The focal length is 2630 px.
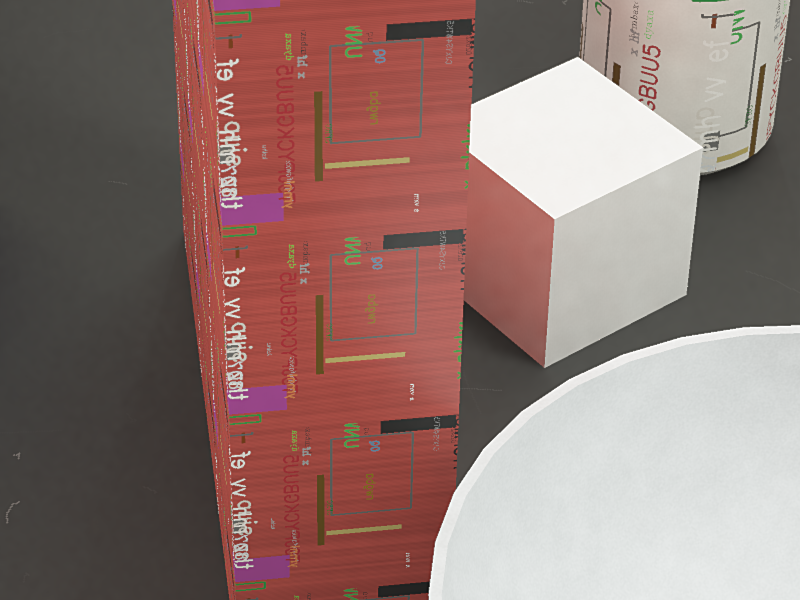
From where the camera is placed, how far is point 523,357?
797 mm

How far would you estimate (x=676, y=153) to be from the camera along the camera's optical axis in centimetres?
78.0

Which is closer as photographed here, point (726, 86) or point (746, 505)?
point (746, 505)

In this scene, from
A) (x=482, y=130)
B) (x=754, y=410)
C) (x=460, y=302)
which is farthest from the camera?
(x=482, y=130)

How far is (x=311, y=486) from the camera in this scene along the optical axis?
0.656 metres

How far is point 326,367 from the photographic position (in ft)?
2.071

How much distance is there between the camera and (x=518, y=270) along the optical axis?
0.783 meters

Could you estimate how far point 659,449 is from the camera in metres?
0.692

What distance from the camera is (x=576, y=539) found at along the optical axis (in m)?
0.682

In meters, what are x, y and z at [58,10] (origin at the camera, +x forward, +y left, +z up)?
(0.934, 0.121, 0.103)

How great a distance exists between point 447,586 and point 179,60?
212mm

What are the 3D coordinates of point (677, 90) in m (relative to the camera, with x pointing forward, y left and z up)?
(0.836, -0.088, 0.067)

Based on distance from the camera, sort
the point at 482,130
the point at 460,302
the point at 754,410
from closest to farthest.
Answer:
1. the point at 460,302
2. the point at 754,410
3. the point at 482,130

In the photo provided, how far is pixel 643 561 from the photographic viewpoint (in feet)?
2.276

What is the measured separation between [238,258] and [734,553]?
0.580ft

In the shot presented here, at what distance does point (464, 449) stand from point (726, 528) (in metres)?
0.095

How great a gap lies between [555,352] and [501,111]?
0.245 ft

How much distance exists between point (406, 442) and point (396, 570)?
0.149 ft

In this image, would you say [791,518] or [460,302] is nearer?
[460,302]

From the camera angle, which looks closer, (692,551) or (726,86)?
(692,551)

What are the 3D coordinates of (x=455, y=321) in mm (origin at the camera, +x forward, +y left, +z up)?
(628, -13, -5)

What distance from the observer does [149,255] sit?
0.831 meters

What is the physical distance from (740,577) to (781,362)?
60 millimetres
